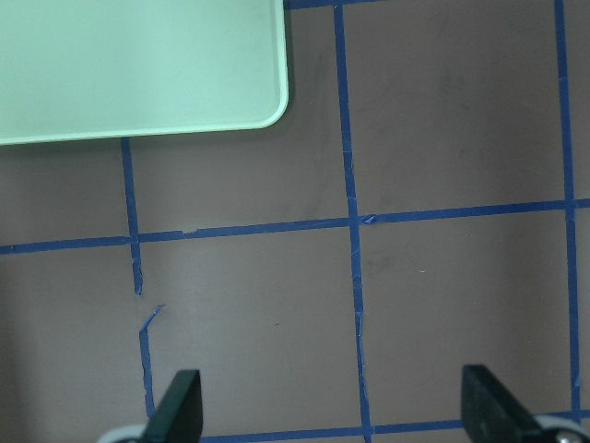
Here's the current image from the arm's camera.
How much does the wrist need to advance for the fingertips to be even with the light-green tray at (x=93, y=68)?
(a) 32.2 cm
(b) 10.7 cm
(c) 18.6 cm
a
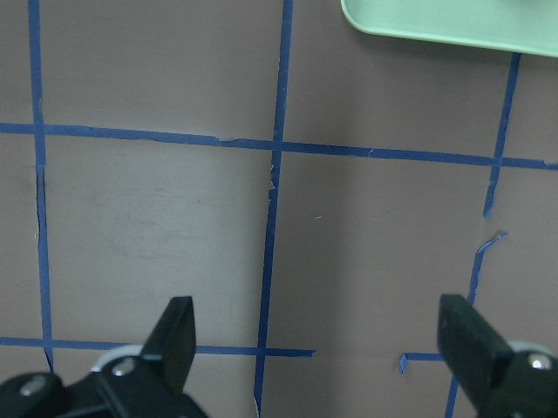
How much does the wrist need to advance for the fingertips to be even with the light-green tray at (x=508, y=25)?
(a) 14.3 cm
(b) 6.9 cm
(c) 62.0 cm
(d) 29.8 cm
d
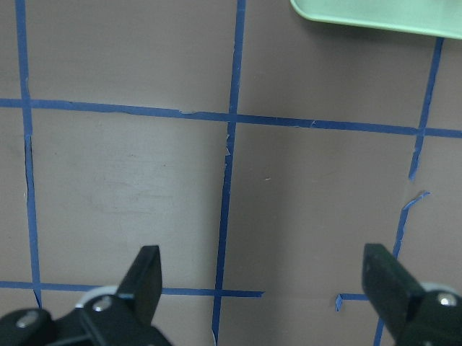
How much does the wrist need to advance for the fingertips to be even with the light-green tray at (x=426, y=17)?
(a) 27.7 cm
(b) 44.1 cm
a
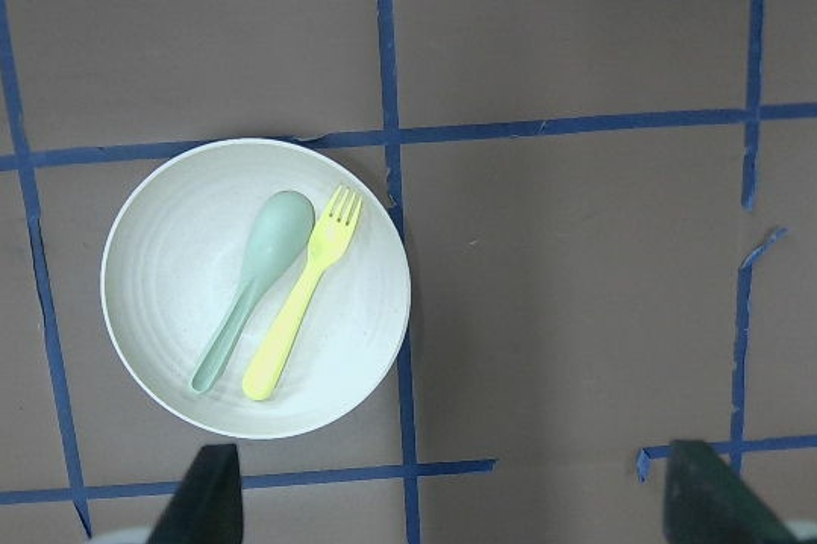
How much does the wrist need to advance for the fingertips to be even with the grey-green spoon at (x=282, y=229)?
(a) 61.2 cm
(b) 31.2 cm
b
